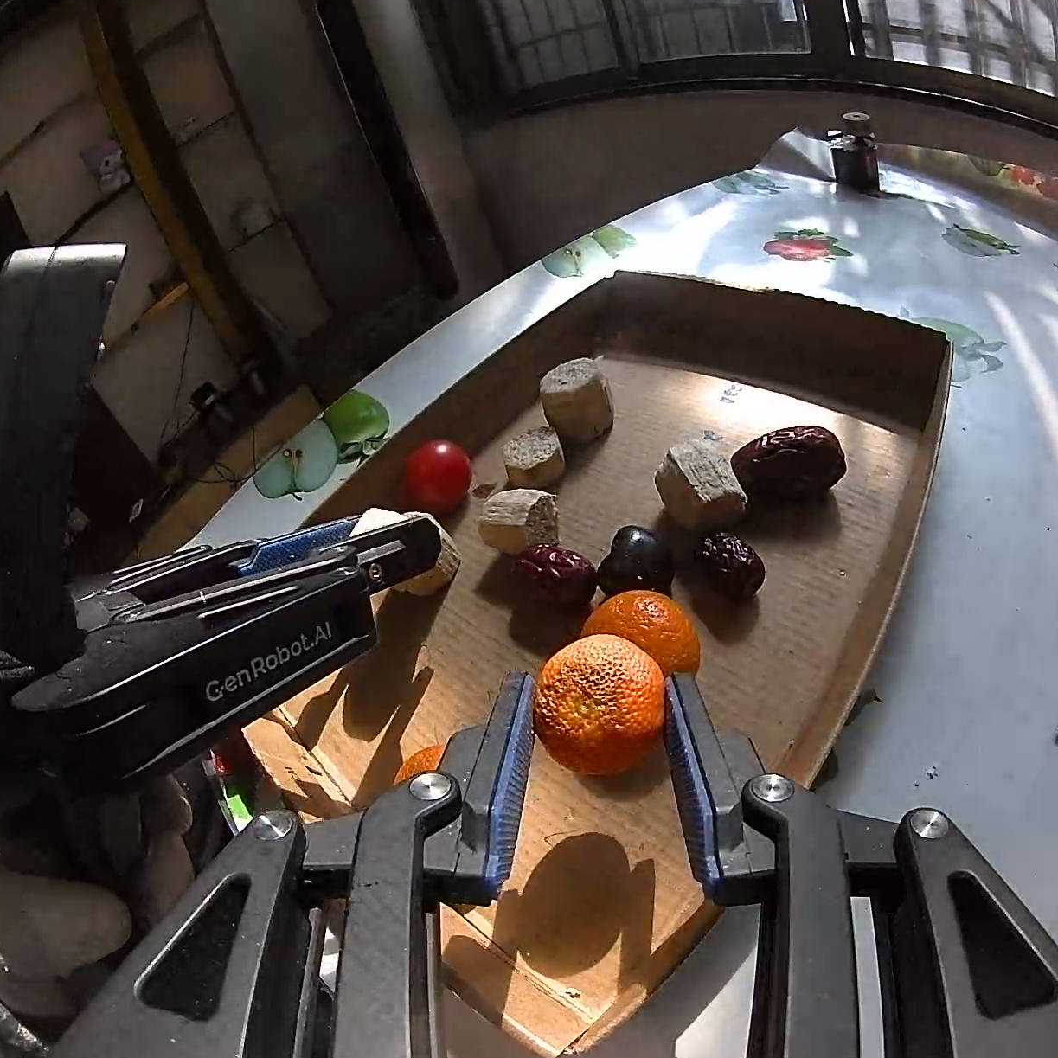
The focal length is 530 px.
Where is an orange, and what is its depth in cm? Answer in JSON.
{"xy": [599, 701], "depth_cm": 11.0}
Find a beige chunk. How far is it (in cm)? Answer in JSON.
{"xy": [699, 490], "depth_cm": 17.8}
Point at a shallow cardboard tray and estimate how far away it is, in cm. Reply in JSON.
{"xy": [599, 912], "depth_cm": 12.4}
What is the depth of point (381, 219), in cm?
152.2
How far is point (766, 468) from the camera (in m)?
0.186
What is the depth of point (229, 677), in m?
0.077
